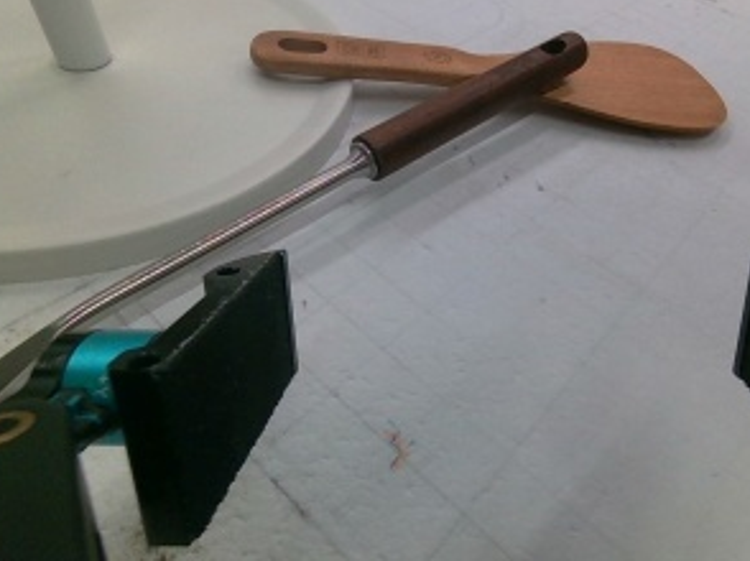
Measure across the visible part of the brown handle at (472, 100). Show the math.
Physical size ~ 1.7 cm
Endpoints: (463, 81), (483, 120)
Size in pixels = sqrt((483 - 463)**2 + (120 - 81)**2) = 44 px
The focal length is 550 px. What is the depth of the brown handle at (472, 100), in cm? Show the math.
Depth = focal length * physical size / size in pixels = 550 * 1.7 / 44 = 21.2 cm
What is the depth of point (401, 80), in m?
0.24
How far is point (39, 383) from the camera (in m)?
0.07
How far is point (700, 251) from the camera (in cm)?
20.9
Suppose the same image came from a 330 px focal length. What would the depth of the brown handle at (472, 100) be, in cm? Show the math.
Depth = focal length * physical size / size in pixels = 330 * 1.7 / 44 = 12.8 cm
